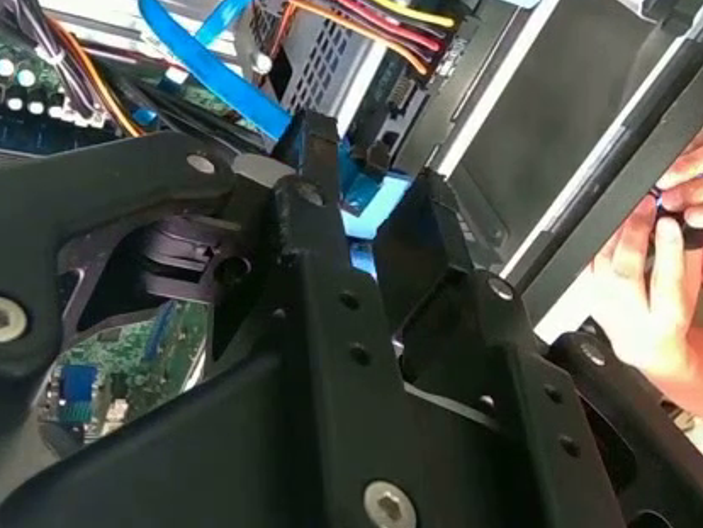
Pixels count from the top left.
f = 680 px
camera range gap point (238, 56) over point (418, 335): 165 millimetres
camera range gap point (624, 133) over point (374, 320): 126 millimetres
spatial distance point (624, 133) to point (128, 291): 171 millimetres
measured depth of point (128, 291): 101 millimetres
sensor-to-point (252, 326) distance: 100 millimetres
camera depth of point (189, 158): 106 millimetres
